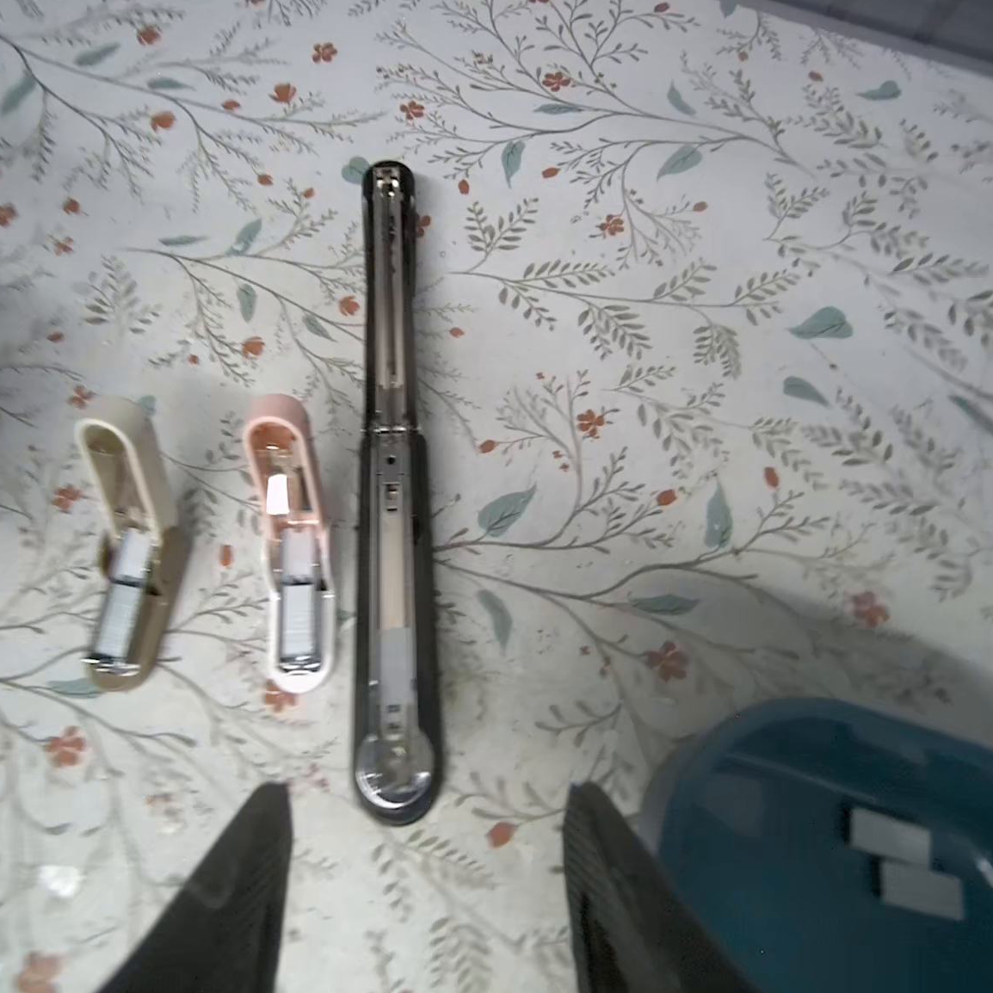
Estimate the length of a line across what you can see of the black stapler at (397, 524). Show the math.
Actual size: about 28.5 cm
Opposite edges: (397, 163), (397, 825)
Size in the image = 825 - 163 = 662 px
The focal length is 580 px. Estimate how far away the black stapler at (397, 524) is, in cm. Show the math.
Depth = focal length * actual size / size in the image = 580 * 28.5 / 662 = 25.0 cm
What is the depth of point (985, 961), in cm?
20.2
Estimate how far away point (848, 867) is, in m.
0.212
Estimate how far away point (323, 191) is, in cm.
33.1
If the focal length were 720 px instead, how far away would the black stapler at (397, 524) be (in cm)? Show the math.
Depth = focal length * actual size / size in the image = 720 * 28.5 / 662 = 31.0 cm
